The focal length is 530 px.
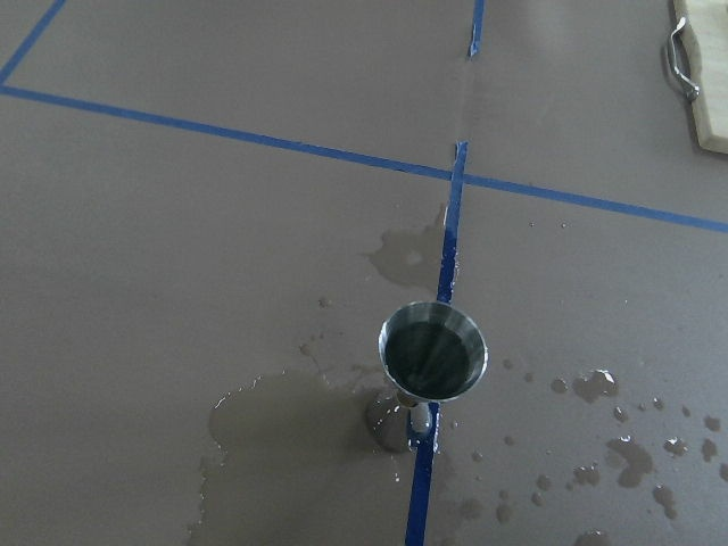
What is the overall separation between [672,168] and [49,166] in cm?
51.7

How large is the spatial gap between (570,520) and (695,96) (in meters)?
0.411

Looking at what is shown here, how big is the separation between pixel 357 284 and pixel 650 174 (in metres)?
0.276

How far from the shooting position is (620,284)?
15.48 inches

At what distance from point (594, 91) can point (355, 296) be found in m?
0.321

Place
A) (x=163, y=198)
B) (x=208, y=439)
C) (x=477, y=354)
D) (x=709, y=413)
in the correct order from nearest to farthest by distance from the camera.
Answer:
1. (x=477, y=354)
2. (x=208, y=439)
3. (x=709, y=413)
4. (x=163, y=198)

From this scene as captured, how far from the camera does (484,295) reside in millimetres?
381

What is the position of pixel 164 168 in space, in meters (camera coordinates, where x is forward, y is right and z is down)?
(0.421, -0.159, -0.085)

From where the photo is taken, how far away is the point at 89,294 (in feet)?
1.184

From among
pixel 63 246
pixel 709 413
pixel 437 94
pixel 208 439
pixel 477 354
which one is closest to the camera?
pixel 477 354

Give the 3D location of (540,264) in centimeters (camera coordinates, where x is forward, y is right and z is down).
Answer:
(39.8, 13.2, -0.9)

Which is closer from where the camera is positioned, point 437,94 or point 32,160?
point 32,160

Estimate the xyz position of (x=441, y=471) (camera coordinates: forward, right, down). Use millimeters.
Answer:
(316, 46, 117)

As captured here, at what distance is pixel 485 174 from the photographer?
440 mm

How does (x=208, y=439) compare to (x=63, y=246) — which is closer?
(x=208, y=439)

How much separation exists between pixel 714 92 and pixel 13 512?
2.069 ft

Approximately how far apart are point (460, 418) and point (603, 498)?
9.5 centimetres

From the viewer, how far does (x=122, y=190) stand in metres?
0.407

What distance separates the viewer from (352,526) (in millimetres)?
297

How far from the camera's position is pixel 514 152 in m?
0.455

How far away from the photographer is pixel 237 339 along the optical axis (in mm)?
351

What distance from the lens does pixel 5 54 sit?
47.5 cm

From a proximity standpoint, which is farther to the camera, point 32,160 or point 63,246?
point 32,160
